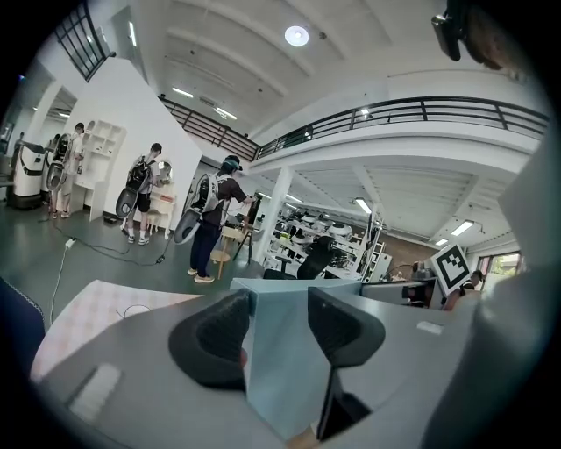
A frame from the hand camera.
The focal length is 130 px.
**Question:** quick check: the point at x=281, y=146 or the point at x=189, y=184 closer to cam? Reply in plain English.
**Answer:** Of the point at x=281, y=146 and the point at x=189, y=184, the lower depth value goes to the point at x=189, y=184.

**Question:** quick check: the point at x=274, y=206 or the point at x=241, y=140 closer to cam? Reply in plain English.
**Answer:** Of the point at x=274, y=206 and the point at x=241, y=140, the lower depth value goes to the point at x=274, y=206.

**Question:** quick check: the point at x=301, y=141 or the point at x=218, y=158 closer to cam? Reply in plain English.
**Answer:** Of the point at x=301, y=141 and the point at x=218, y=158, the lower depth value goes to the point at x=301, y=141.

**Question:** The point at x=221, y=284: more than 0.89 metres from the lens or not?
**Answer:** Yes

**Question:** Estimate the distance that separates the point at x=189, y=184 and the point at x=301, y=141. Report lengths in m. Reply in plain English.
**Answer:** The estimated distance from the point at x=301, y=141 to the point at x=189, y=184 is 3.03 metres.

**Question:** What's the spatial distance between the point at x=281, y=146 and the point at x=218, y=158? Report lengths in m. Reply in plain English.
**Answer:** The point at x=281, y=146 and the point at x=218, y=158 are 2.20 metres apart.

